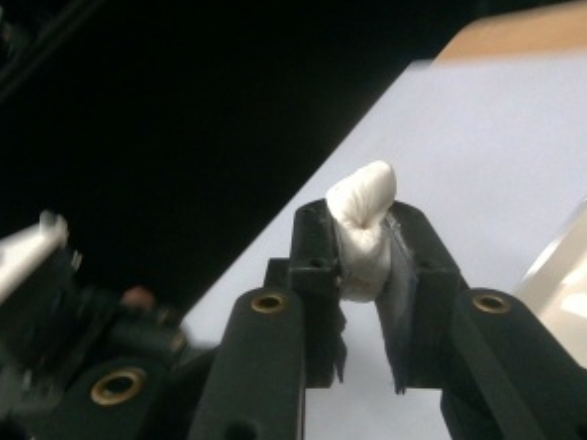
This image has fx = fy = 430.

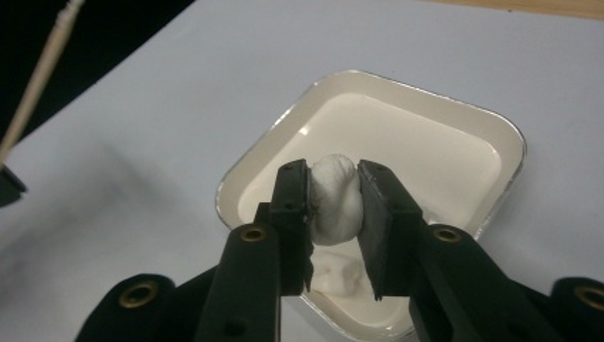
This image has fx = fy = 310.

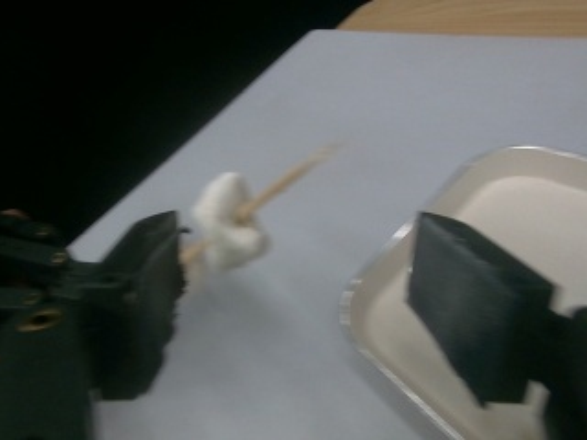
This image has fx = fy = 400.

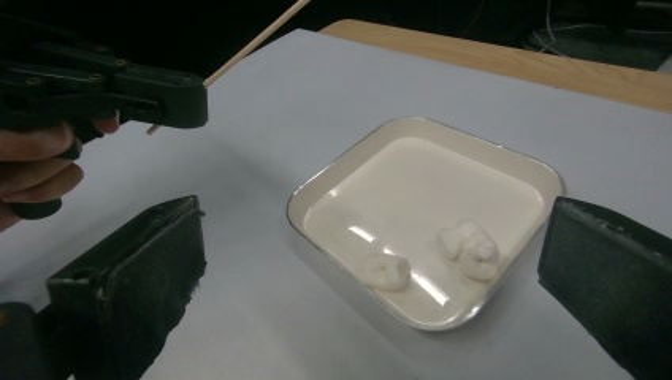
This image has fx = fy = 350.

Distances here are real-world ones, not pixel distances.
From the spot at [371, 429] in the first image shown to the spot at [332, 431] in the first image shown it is 3.0 cm.
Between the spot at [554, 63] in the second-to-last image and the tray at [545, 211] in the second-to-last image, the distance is 13.5 cm.
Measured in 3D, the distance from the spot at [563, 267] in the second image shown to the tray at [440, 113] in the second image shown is 10.6 cm.
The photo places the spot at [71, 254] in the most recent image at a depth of 29.6 cm.
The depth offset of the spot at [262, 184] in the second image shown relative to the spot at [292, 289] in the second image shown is 14.5 cm.
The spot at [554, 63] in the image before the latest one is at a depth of 29.4 cm.
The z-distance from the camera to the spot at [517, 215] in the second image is 16.3 cm.
